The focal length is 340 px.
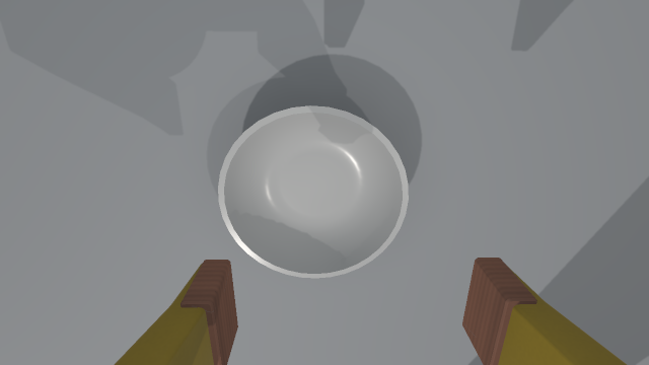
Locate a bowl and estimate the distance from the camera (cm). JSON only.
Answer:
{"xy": [312, 192], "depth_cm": 19.0}

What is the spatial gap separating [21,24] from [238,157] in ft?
0.39

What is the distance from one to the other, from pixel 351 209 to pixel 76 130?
0.509ft

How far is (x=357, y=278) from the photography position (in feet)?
0.72

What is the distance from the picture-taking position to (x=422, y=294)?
0.22m

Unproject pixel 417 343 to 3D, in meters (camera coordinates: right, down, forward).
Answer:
(0.066, 0.115, 0.240)

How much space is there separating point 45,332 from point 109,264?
0.08m

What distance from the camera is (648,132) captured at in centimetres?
18.1

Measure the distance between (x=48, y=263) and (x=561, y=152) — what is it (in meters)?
0.32

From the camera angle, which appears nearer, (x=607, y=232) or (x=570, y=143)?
(x=570, y=143)

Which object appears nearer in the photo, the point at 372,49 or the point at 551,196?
the point at 372,49

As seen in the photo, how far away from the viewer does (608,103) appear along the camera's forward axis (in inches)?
6.88

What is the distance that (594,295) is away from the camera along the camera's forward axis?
0.22 m

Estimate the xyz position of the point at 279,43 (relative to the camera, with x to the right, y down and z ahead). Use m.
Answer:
(-0.022, -0.068, 0.163)

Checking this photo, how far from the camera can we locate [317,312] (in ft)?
0.75

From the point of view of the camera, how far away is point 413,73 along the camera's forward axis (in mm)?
169

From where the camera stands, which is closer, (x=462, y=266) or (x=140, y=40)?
(x=140, y=40)

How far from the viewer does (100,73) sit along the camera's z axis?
0.553 feet
